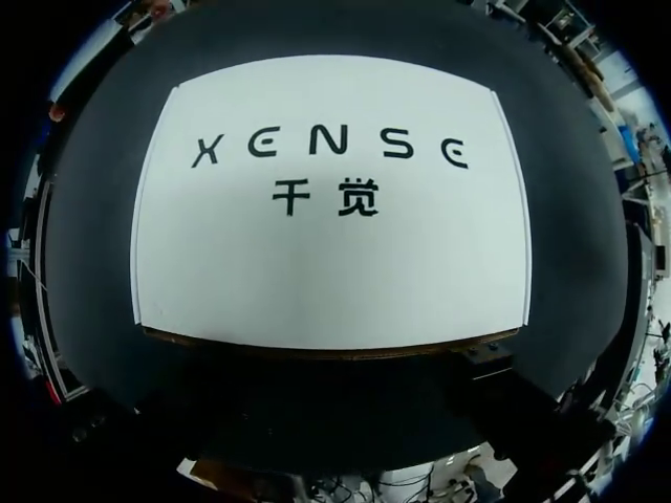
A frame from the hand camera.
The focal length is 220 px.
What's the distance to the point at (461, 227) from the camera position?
3.5 in or so.

